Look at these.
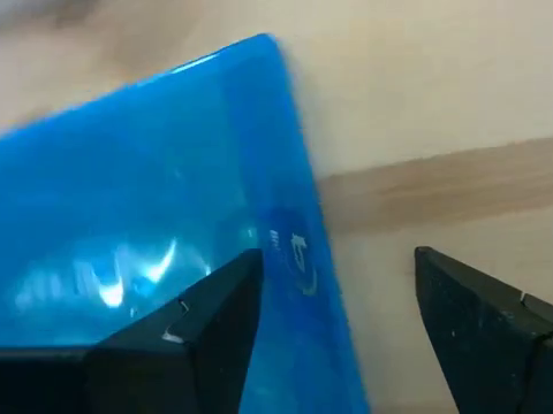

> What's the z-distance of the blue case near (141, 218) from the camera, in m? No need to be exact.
0.14 meters
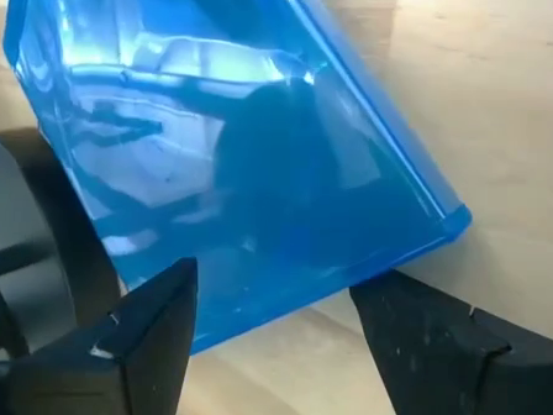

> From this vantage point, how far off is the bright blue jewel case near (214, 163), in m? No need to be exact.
0.11 meters
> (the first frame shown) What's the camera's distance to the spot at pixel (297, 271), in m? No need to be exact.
0.13 meters
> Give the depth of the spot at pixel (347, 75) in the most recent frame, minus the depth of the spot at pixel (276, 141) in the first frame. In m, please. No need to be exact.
-0.04 meters
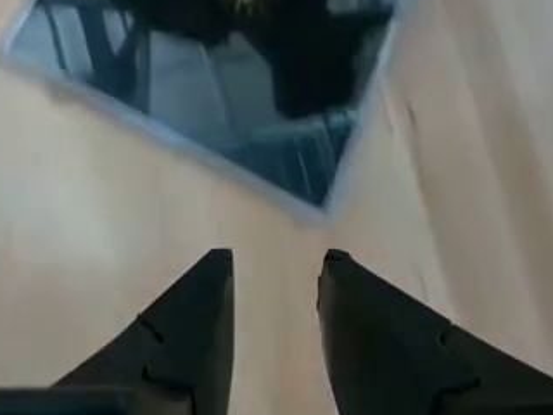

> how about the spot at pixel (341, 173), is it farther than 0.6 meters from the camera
no
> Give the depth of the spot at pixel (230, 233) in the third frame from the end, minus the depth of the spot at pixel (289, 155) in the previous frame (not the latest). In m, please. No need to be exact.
0.03 meters
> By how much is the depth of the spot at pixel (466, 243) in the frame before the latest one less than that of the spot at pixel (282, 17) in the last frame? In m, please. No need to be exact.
0.15 meters
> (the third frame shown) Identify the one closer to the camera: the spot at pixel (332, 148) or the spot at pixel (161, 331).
the spot at pixel (161, 331)
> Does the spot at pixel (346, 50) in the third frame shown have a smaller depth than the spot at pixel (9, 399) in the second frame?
no
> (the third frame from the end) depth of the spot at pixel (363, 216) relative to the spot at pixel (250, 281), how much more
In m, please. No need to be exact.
0.02 meters
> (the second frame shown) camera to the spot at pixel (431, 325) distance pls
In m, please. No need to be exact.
0.07 meters
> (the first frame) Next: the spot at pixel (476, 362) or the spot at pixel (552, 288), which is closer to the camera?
the spot at pixel (476, 362)
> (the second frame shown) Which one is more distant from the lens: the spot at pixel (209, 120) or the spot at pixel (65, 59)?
the spot at pixel (65, 59)
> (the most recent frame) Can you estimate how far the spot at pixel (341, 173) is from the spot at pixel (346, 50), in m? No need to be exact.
0.05 meters
